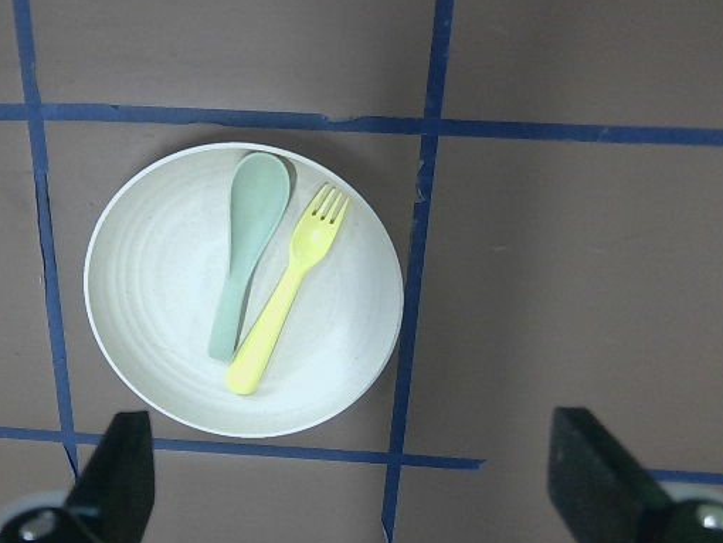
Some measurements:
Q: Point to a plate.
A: (156, 295)
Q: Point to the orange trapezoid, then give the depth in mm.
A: I can't spot any orange trapezoid.
